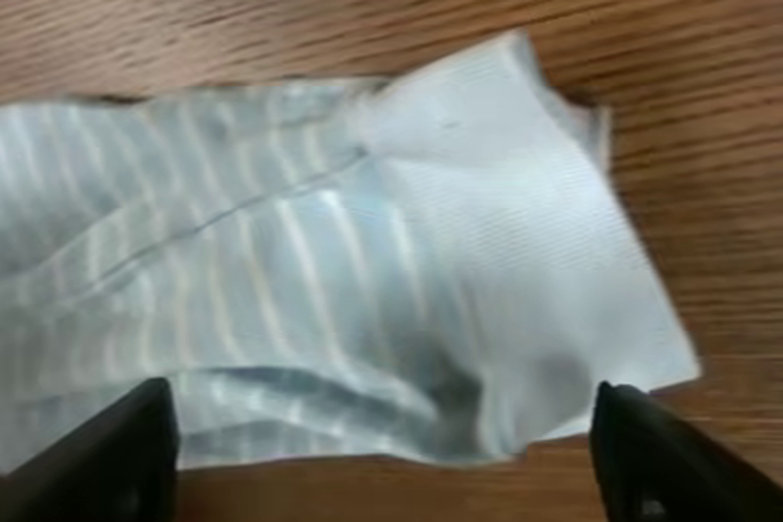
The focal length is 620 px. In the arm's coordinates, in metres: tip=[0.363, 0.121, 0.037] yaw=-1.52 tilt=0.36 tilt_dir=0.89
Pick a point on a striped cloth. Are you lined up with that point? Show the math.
Striped cloth: at (335, 249)
Going straight down, the gripper lands at: (450, 311)
Gap right in the picture: about -0.027 m
Gap up in the picture: about 0.010 m
Picture right, in the arm's axes = (cos(yaw), sin(yaw)) = (cos(-1.52), sin(-1.52)) = (0.051, -0.999)
Picture up, in the arm's axes = (-sin(yaw), cos(yaw)) = (0.999, 0.051)
Move = gap right * picture right + gap up * picture up = -0.027 * (0.051, -0.999) + 0.010 * (0.999, 0.051) = (0.009, 0.027) m
Goal = tip + move = (0.363, 0.121) + (0.009, 0.027) = (0.372, 0.148) m
Distance to move = sqrt(0.009^2 + 0.027^2) = 0.028 m
Lined up (within 0.02 m)? 0.028 >= 0.02, so no
